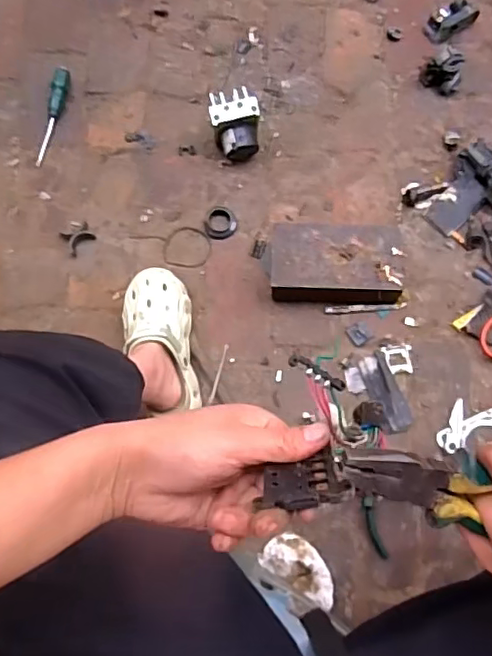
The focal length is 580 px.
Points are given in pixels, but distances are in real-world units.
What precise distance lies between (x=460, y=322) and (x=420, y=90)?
454 mm

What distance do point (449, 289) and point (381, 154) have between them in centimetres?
28.5

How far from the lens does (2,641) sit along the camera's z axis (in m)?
0.457

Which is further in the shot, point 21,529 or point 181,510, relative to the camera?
point 181,510

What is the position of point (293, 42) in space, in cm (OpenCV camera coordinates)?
(9.5, -54.2, 114.6)

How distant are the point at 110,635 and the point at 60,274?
736 mm

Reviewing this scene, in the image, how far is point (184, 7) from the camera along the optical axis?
1187 mm

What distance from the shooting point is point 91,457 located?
32.2cm

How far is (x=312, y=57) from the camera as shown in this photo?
113.1 cm

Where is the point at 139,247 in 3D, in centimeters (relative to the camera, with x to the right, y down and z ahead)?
(-18.6, -14.0, 106.7)

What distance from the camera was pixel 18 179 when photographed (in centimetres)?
110.2

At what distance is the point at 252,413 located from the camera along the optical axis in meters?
0.351

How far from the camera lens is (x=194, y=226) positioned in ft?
3.498

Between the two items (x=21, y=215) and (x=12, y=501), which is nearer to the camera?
(x=12, y=501)

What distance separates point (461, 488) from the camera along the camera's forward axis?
332 millimetres

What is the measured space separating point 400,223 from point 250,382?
1.305 ft

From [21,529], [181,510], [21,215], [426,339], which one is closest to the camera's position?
[21,529]

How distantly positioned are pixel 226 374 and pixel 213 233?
26.1cm

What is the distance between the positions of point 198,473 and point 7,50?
113.0cm

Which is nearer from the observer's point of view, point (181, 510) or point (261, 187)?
point (181, 510)

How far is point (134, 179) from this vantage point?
1104 mm

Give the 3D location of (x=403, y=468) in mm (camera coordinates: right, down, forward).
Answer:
(93, 83, 329)

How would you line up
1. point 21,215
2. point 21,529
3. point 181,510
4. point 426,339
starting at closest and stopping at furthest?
point 21,529
point 181,510
point 426,339
point 21,215
